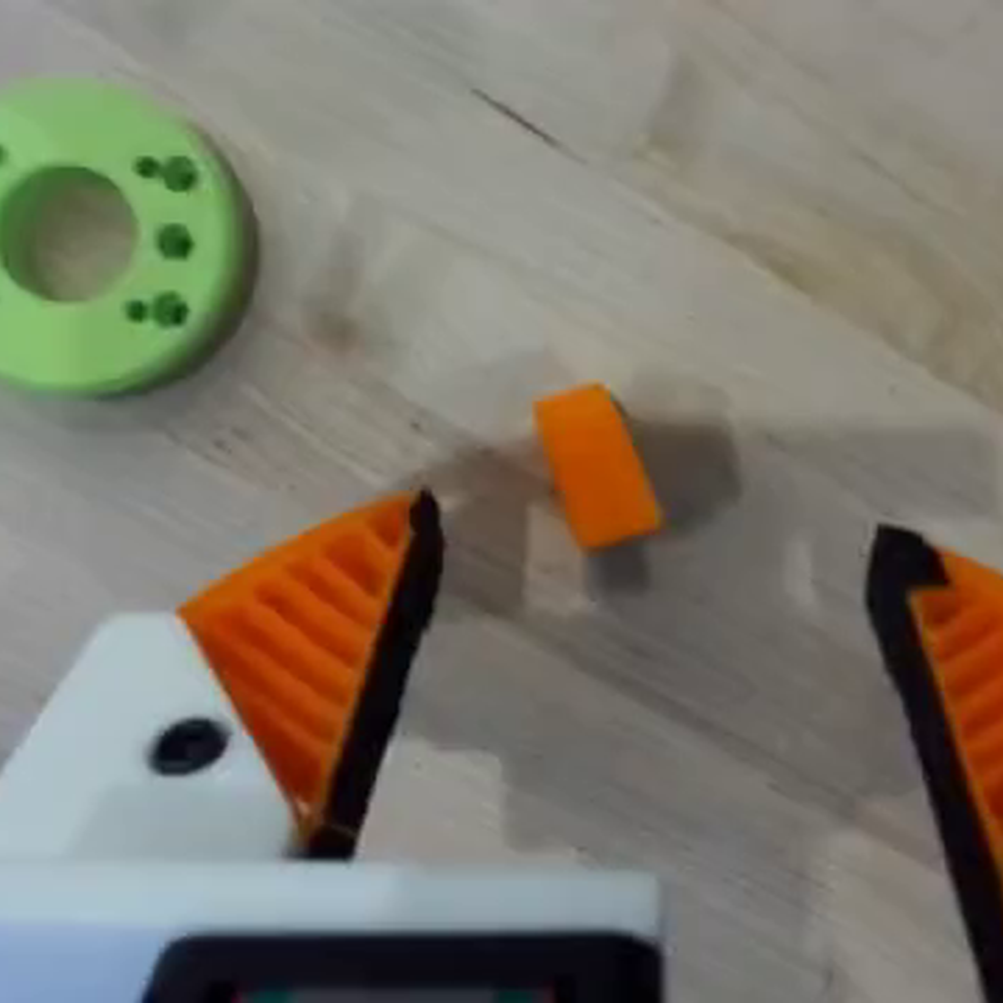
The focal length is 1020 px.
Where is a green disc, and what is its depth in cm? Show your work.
Location: (48, 129)
Edges: (73, 82), (73, 394)
Size in the image = 394 - 82 = 312 px
Actual size ≈ 8.6 cm
Depth = focal length * actual size / size in the image = 1020 * 8.6 / 312 = 28.1 cm
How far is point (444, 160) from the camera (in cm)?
30.9
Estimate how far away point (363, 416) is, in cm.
30.5
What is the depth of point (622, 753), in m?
0.314
